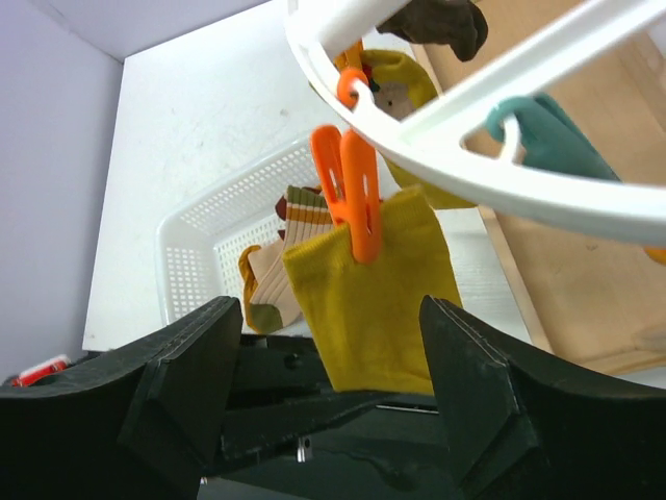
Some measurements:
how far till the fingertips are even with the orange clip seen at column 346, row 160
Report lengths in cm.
3.5
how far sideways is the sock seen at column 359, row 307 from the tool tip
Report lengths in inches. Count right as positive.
0.6
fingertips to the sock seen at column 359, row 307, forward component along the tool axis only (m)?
0.016
